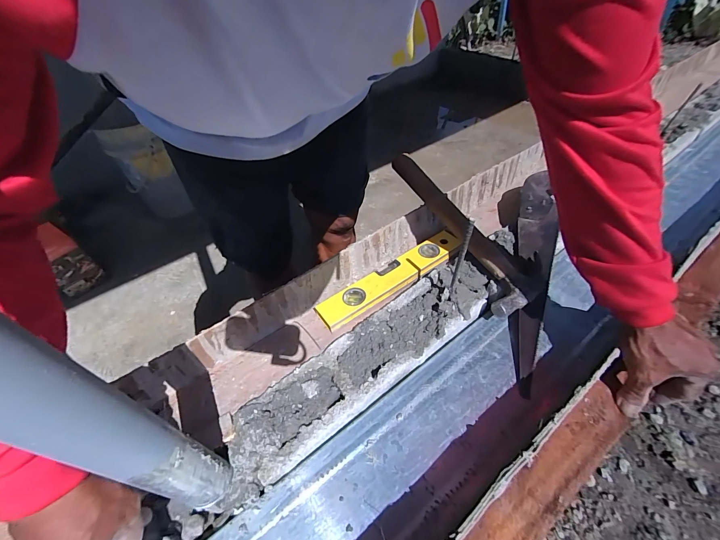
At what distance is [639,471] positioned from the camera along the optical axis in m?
0.525

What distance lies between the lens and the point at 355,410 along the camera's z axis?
1.327 ft

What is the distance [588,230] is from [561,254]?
283 millimetres

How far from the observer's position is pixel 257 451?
0.372m

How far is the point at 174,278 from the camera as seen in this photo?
117.7cm

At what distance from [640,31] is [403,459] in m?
0.446

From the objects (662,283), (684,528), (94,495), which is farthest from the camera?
(684,528)

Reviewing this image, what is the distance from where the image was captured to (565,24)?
8.93 inches

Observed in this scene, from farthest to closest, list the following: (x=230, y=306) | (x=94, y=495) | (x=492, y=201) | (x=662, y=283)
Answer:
(x=230, y=306) > (x=492, y=201) > (x=662, y=283) > (x=94, y=495)

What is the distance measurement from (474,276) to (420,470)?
0.297 metres

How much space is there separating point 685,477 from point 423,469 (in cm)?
48.0

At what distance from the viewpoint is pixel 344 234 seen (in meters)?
0.684

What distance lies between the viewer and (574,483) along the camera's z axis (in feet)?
1.056

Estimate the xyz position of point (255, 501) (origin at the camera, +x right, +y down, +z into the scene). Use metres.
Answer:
(-0.117, 0.258, 0.351)

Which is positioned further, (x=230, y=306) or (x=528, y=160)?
(x=230, y=306)

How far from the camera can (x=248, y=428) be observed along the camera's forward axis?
379mm

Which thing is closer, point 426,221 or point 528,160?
point 426,221

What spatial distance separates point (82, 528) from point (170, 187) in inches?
51.24

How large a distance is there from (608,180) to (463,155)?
1488mm

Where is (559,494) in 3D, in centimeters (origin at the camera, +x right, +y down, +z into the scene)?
(20.0, 22.4, 31.4)

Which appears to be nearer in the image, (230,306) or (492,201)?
(492,201)

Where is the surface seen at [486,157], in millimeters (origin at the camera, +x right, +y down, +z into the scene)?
(642, -570, 1589)

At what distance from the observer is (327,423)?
388 mm
